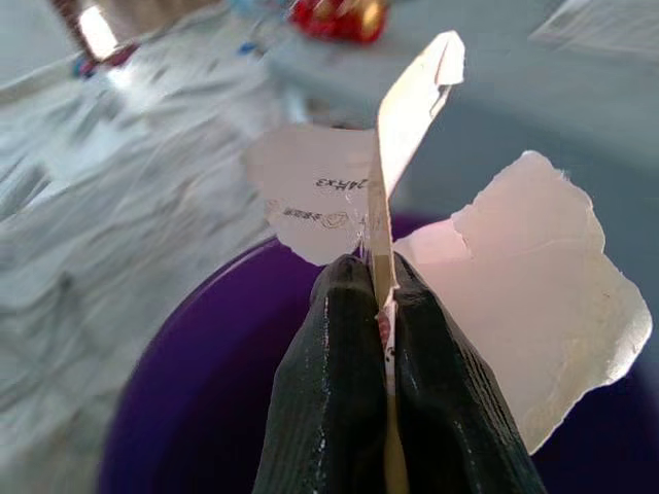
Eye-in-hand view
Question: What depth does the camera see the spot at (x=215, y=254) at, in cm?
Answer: around 111.2 centimeters

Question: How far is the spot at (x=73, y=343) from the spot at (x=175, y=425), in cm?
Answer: around 90.9 centimeters

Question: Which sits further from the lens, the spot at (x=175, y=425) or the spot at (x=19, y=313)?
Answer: the spot at (x=19, y=313)

